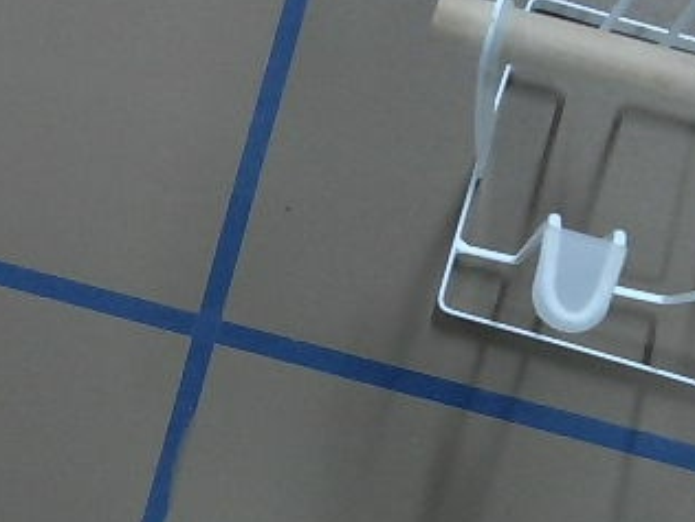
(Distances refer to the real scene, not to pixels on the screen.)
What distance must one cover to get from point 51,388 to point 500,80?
226 millimetres

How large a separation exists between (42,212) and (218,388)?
10.8 centimetres

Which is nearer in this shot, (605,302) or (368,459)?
(605,302)

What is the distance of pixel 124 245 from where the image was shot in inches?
17.04

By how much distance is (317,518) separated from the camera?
1.355ft

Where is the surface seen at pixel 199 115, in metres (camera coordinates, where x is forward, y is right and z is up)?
(0.432, -0.063, 0.062)

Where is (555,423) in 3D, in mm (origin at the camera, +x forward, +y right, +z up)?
(401, 82, -64)

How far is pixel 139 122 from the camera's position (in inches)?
17.16

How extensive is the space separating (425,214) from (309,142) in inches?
2.27

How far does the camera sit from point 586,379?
40.1cm

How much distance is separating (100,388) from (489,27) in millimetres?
261

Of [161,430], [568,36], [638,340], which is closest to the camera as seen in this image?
[568,36]

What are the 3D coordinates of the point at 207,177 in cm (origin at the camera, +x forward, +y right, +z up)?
(43.0, -5.9, 3.5)

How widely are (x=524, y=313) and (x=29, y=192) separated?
21.6cm

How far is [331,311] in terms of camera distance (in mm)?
418

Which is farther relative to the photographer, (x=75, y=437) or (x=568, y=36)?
(x=75, y=437)

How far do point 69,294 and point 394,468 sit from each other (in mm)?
155

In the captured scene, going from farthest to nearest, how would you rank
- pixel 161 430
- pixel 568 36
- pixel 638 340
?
pixel 161 430 > pixel 638 340 > pixel 568 36

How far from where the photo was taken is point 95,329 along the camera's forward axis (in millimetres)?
432

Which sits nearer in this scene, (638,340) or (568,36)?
(568,36)

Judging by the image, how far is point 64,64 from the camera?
443mm

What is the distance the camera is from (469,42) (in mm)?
241

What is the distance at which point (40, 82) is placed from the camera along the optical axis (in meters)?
0.44
